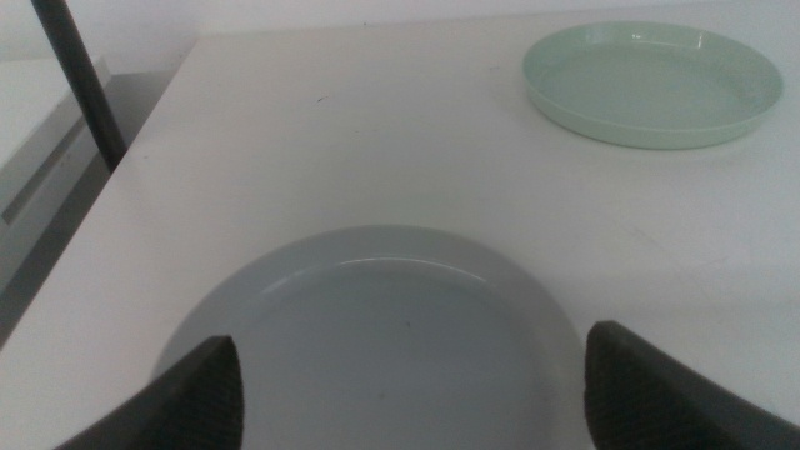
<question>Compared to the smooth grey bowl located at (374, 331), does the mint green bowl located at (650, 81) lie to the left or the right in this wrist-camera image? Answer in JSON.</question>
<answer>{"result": "right"}</answer>
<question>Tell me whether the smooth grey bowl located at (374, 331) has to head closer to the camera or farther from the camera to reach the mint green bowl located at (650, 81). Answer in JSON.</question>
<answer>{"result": "farther"}</answer>
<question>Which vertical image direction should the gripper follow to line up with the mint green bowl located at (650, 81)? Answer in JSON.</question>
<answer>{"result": "up"}</answer>
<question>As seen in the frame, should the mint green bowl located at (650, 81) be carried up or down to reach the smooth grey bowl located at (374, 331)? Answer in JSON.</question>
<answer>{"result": "down"}</answer>
